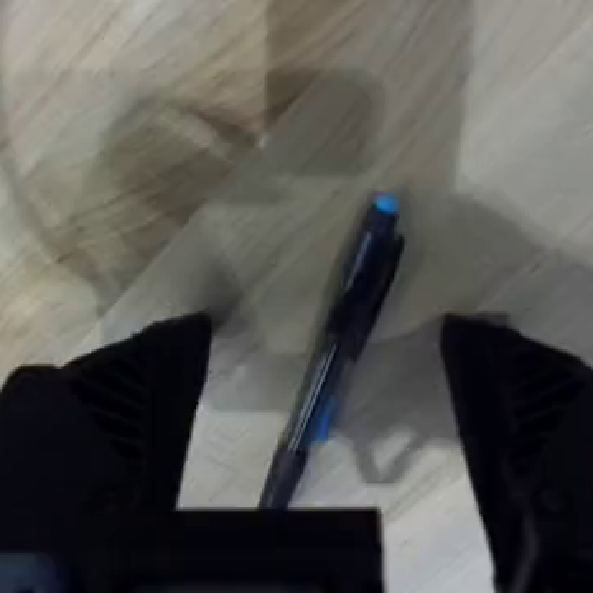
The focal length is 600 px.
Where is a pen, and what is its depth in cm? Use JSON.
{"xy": [345, 336], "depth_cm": 19.9}
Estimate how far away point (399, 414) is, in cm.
21.8
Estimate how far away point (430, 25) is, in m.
0.168
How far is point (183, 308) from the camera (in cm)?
20.3
